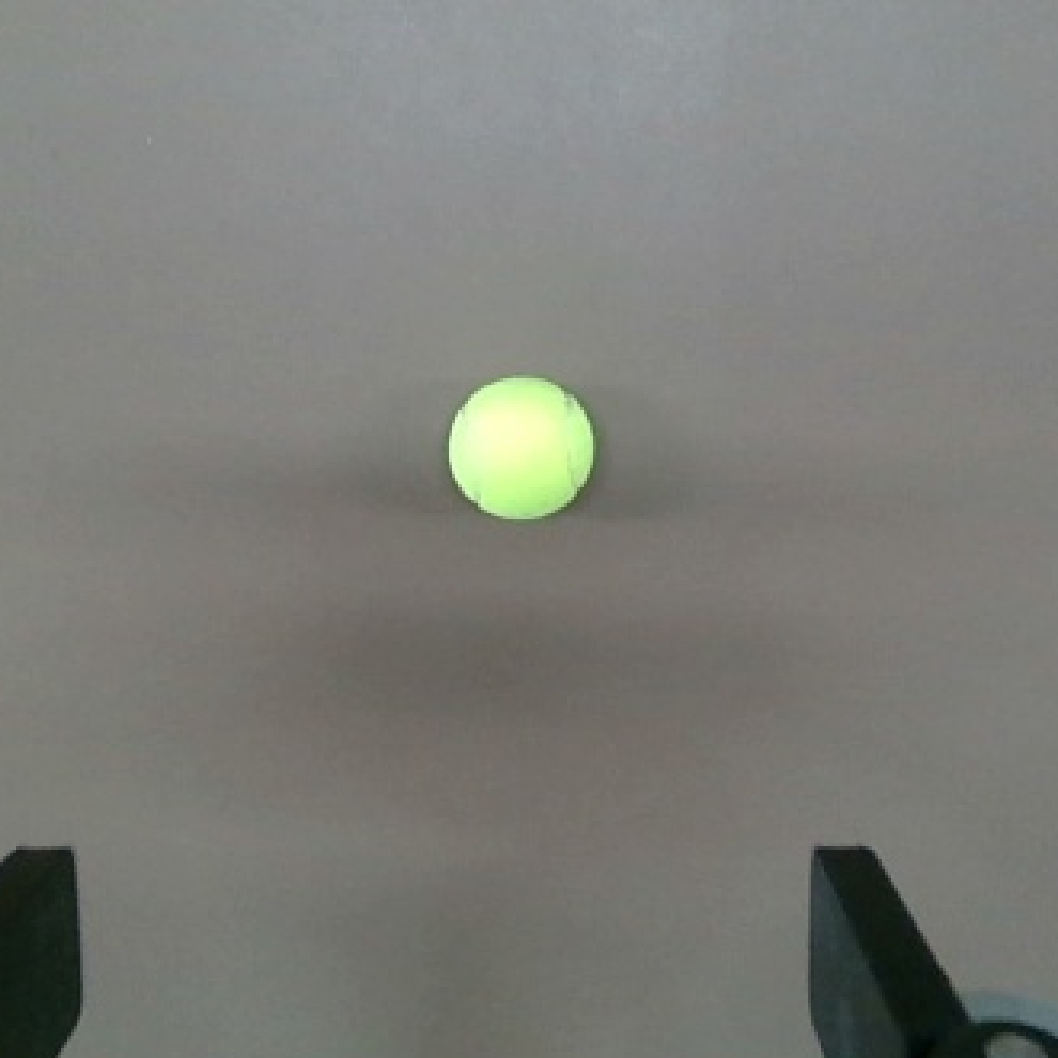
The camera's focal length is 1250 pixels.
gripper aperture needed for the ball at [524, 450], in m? ~0.066 meters
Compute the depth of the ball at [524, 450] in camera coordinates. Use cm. ~54.5 centimeters
